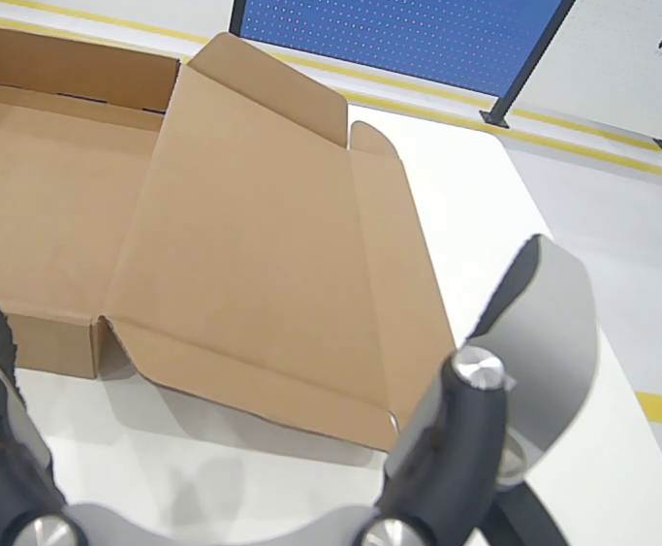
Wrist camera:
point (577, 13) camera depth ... 2.3m
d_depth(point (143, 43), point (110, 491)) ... 1.9m
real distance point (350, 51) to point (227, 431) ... 2.5m
